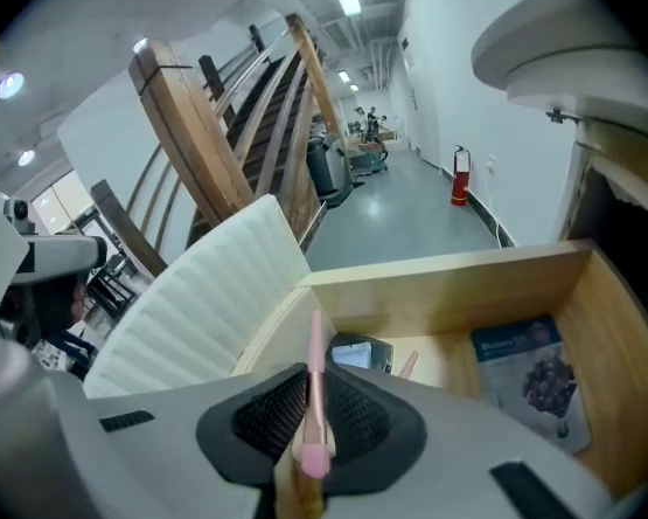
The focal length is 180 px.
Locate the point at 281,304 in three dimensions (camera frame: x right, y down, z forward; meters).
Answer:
(-0.033, 0.035, 0.134)

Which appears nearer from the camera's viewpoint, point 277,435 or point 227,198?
point 277,435

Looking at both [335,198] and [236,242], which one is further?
[335,198]

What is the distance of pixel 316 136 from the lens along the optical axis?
1.62 meters

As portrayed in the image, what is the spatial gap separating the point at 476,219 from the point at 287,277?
165.1cm

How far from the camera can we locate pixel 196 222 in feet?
5.56

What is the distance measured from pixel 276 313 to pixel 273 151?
1.09 metres

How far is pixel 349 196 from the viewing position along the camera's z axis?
2141 millimetres

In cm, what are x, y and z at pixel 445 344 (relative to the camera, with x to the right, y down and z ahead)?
(12.7, 8.4, 15.1)

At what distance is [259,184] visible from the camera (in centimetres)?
86.2

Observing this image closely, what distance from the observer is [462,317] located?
13.5 centimetres

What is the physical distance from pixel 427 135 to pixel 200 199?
3069 mm

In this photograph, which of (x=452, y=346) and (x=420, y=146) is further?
(x=420, y=146)

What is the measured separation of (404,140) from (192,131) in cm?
522.0

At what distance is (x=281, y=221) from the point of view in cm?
13.4

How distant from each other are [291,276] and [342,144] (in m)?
2.42

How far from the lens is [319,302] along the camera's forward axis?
0.507ft

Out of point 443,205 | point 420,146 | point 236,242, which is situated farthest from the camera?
point 420,146

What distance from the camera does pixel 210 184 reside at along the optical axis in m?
0.53

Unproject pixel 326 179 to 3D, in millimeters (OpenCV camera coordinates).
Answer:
(28, -844, 1803)

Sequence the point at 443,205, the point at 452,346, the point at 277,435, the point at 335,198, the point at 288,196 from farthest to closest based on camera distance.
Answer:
the point at 335,198 > the point at 443,205 > the point at 288,196 > the point at 452,346 > the point at 277,435

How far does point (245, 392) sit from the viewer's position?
0.06m

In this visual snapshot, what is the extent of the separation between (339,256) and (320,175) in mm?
980
